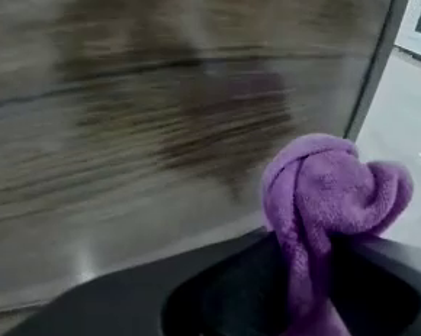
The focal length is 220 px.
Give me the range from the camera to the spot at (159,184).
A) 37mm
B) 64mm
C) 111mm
C) 111mm

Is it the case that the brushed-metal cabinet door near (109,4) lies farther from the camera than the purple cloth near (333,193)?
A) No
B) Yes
A) No

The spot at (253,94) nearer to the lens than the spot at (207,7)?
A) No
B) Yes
A) No

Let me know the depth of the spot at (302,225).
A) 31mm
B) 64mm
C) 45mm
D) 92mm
D) 92mm

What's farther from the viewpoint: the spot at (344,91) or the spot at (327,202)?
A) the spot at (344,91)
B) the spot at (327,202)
A) the spot at (344,91)

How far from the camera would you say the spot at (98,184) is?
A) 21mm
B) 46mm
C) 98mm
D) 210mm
C) 98mm

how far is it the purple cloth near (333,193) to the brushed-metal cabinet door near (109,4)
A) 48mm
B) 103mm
B) 103mm

